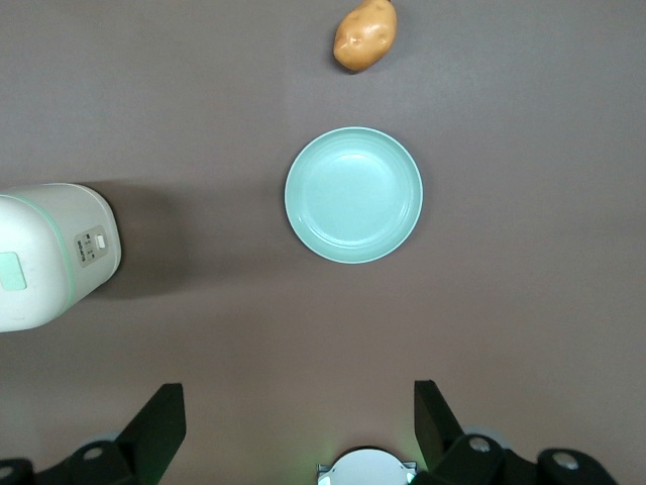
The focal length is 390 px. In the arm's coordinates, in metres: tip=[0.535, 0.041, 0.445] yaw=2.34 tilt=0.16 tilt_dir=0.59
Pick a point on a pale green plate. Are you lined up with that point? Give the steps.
Pale green plate: at (352, 194)
Going straight down, the gripper lands at: (330, 195)
Error right in the image ≈ 0.034 m
Error up in the image ≈ 0.001 m
Image right, in the arm's axes = (cos(yaw), sin(yaw)) = (cos(2.34), sin(2.34)) = (-0.696, 0.718)
Image up, in the arm's axes = (-sin(yaw), cos(yaw)) = (-0.718, -0.696)
Move = error right × image right + error up × image up = 0.034 × (-0.696, 0.718) + 0.001 × (-0.718, -0.696) = (-0.024, 0.024) m
Target = tip + move = (0.535, 0.041) + (-0.024, 0.024) = (0.511, 0.065) m
Length of the move = √((-0.024)² + 0.024²) = 0.034 m
Lined up (within 0.02 m)? 0.034 ≥ 0.02, so no
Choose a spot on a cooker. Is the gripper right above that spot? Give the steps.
Cooker: at (50, 254)
Going straight down, the gripper lands at: (330, 195)
Error right in the image ≈ -0.316 m
Error up in the image ≈ -0.034 m
Image right, in the arm's axes = (cos(yaw), sin(yaw)) = (cos(2.34), sin(2.34)) = (-0.696, 0.718)
Image up, in the arm's axes = (-sin(yaw), cos(yaw)) = (-0.718, -0.696)
Move = error right × image right + error up × image up = -0.316 × (-0.696, 0.718) + (-0.034) × (-0.718, -0.696) = (0.244, -0.203) m
Target = tip + move = (0.535, 0.041) + (0.244, -0.203) = (0.779, -0.162) m
Length of the move = √(0.244² + (-0.203)²) = 0.317 m
Lined up (within 0.02 m)? 0.317 ≥ 0.02, so no
